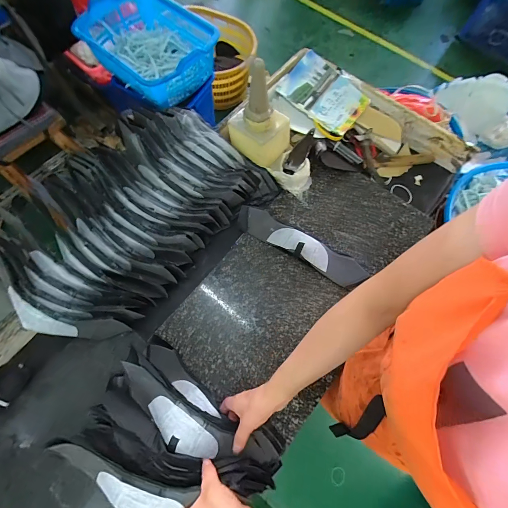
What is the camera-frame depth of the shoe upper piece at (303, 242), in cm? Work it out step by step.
Edges: (239, 211), (362, 282)
Physical size across the view ≈ 32.8 cm
Size in pixels = √((362 - 239)² + (282 - 211)²) = 142 px
Focal length ≈ 280 px
Depth = focal length × physical size / size in pixels = 280 × 32.8 / 142 = 64.7 cm
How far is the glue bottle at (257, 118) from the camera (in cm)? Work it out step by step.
Edges: (250, 64), (287, 148)
Physical size across the view ≈ 20.3 cm
Size in pixels = √((287 - 250)² + (148 - 64)²) = 92 px
Depth = focal length × physical size / size in pixels = 280 × 20.3 / 92 = 61.8 cm
